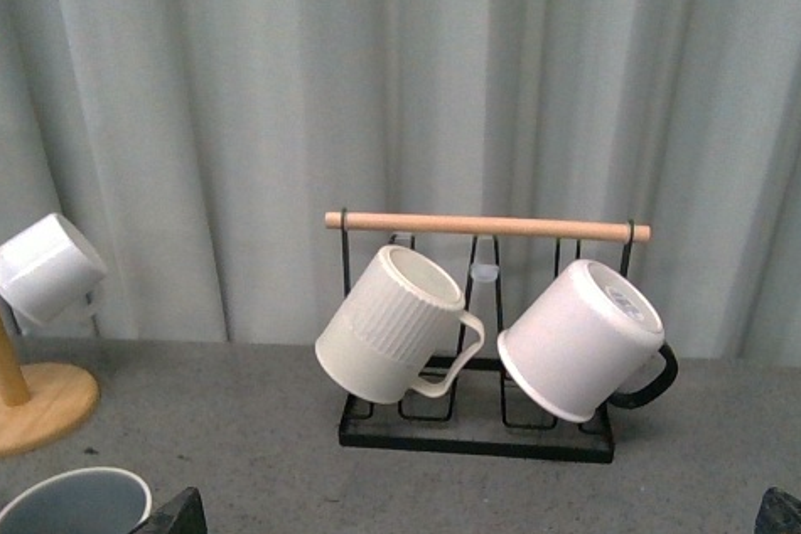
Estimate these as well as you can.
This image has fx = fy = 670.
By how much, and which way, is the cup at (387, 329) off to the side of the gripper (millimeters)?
left by 27 mm
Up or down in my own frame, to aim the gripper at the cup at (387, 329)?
down
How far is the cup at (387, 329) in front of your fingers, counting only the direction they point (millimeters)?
348 mm
